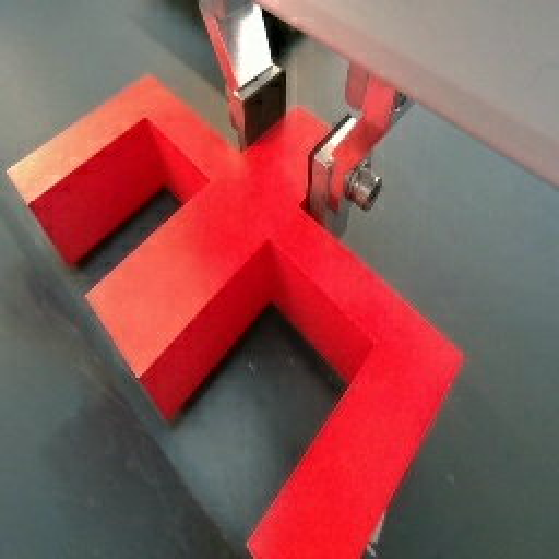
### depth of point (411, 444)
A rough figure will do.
Around 9 centimetres.

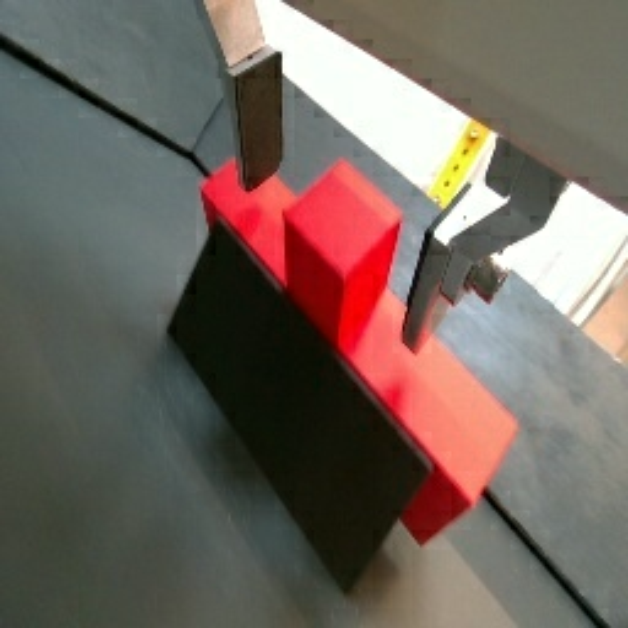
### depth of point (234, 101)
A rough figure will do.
Around 14 centimetres.

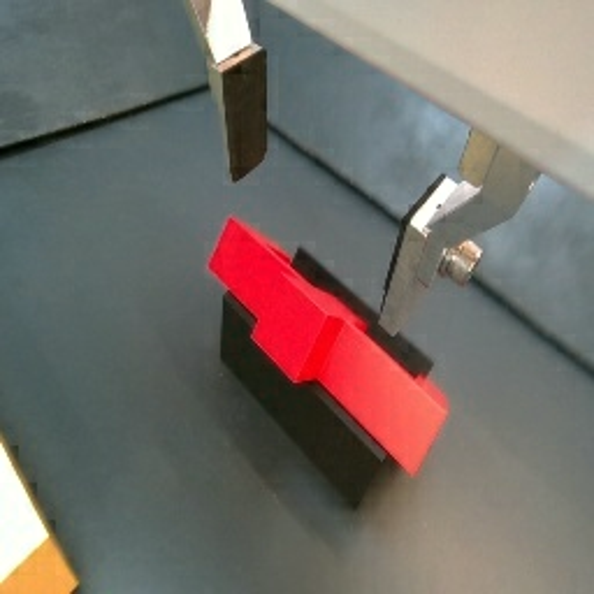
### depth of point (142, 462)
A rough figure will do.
Around 21 centimetres.

